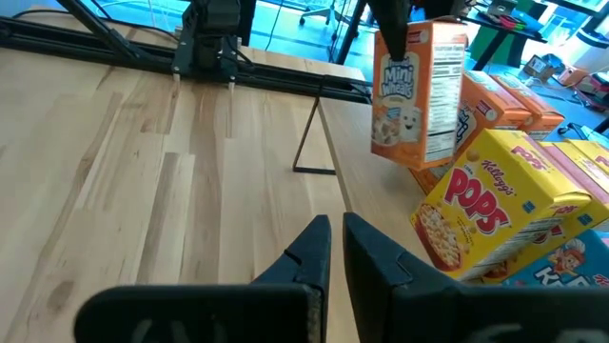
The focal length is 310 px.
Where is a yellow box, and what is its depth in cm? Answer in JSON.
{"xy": [506, 194], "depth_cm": 21.6}
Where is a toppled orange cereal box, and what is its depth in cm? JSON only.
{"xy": [417, 82], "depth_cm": 26.0}
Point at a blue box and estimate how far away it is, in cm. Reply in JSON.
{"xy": [574, 266], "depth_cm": 18.2}
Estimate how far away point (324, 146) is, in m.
0.600
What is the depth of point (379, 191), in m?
0.331
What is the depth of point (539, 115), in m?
0.279
